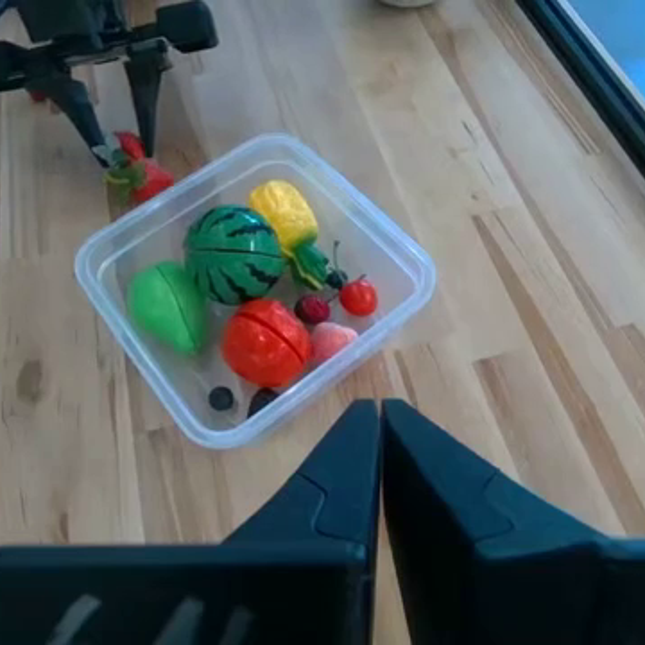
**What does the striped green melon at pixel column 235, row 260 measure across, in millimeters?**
60 millimeters

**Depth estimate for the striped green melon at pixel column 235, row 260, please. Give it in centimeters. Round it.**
36 centimeters

